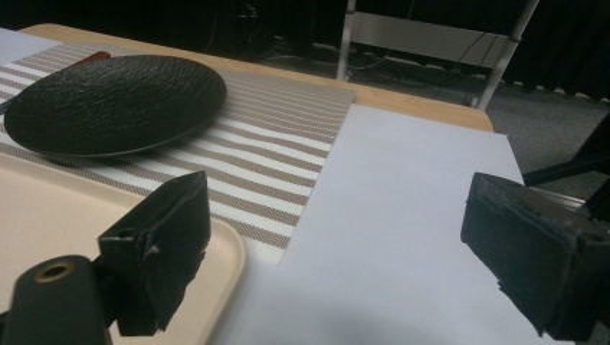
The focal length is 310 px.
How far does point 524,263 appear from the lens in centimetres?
7.1

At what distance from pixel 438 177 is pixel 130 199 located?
0.888ft

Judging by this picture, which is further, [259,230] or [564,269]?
[259,230]

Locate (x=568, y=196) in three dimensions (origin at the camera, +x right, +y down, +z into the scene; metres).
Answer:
(1.040, 0.095, 1.220)

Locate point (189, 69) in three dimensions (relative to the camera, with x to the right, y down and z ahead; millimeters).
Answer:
(-145, -129, 392)

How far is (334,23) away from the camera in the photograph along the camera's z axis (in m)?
2.02

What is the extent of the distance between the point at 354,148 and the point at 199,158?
15.5cm

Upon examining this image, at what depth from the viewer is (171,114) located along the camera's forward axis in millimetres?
333

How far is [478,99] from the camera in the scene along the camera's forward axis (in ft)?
5.18

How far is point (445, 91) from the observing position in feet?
5.93

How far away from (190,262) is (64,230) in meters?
0.21

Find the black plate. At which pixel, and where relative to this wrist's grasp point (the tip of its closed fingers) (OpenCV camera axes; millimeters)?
[115, 101], offset (-221, -86, 237)

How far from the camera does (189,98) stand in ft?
1.16

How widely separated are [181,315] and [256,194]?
110 millimetres

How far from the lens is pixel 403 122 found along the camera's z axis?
1.215 ft

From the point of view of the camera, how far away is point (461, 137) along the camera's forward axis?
1.164 ft

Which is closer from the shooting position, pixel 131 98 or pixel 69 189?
pixel 69 189

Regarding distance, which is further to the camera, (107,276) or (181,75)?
(181,75)
